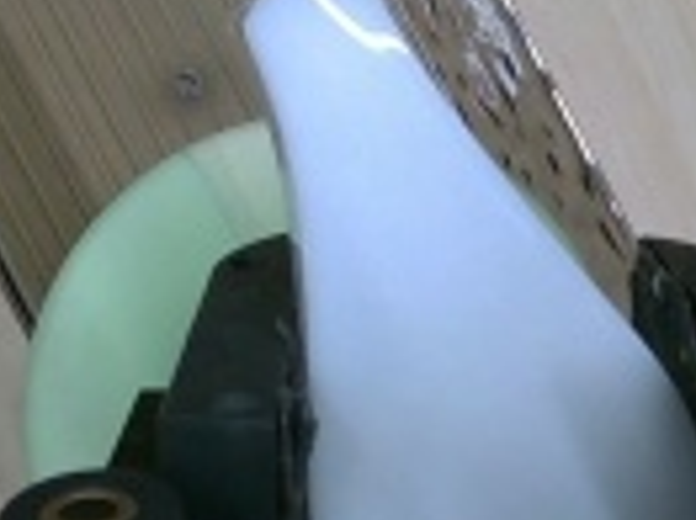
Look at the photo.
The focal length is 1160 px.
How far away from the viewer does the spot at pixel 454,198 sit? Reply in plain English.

In camera coordinates, the spot at pixel 454,198 has a depth of 9.5 centimeters.

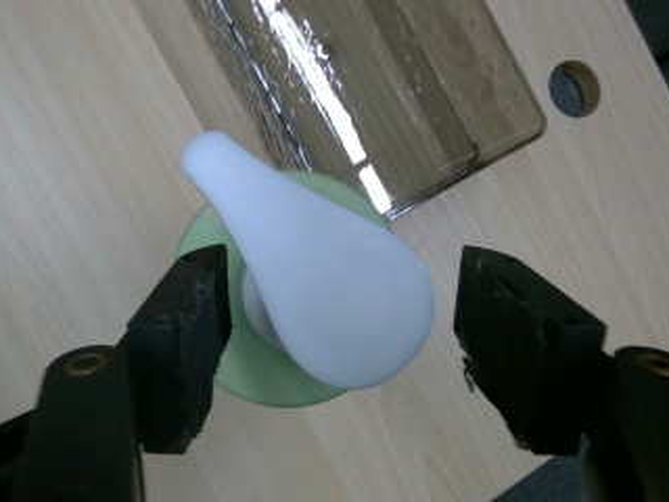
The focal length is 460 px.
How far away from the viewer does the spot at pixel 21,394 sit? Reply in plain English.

In camera coordinates, the spot at pixel 21,394 has a depth of 28.7 centimeters.

